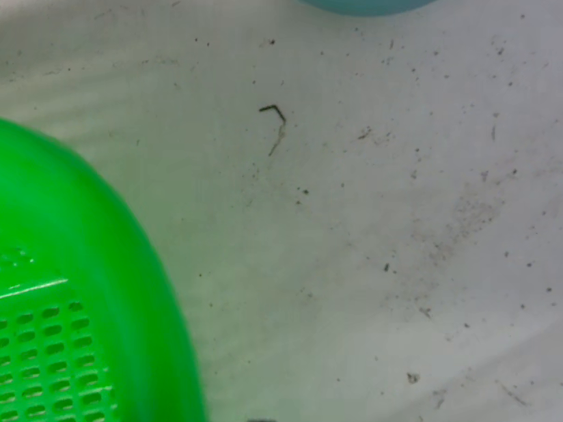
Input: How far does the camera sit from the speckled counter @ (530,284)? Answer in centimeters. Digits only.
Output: 17.6
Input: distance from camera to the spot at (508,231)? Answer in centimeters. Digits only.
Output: 17.7
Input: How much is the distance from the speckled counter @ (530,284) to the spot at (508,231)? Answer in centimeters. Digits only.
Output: 1.7
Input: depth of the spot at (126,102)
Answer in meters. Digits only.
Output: 0.179
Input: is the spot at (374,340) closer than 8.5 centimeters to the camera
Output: nope
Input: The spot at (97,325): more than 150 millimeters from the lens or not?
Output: nope
